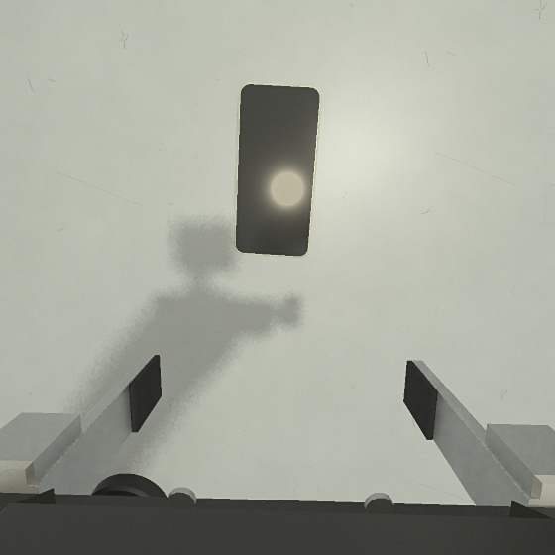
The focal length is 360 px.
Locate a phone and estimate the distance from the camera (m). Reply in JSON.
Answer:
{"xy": [276, 168], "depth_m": 0.310}

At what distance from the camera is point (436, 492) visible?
385 mm

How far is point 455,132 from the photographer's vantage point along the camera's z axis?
0.30 metres

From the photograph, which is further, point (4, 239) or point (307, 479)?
point (307, 479)

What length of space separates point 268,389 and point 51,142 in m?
0.30

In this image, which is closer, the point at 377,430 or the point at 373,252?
the point at 373,252

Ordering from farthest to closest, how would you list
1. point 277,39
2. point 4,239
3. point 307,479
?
point 307,479 → point 4,239 → point 277,39

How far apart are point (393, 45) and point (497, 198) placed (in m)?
0.16

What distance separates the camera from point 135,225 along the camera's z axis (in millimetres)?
333

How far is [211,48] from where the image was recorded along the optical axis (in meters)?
0.30

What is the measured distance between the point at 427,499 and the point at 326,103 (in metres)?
0.41

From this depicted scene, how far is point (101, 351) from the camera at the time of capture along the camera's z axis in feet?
1.19

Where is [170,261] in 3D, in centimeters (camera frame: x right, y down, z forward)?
(-10.0, -1.5, 34.0)

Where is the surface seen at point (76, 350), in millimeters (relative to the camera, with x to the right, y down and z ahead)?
(-202, 73, 364)

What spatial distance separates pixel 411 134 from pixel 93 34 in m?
0.28

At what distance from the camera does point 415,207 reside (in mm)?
320

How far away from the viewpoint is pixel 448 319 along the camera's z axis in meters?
0.34

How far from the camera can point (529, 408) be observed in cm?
35.9
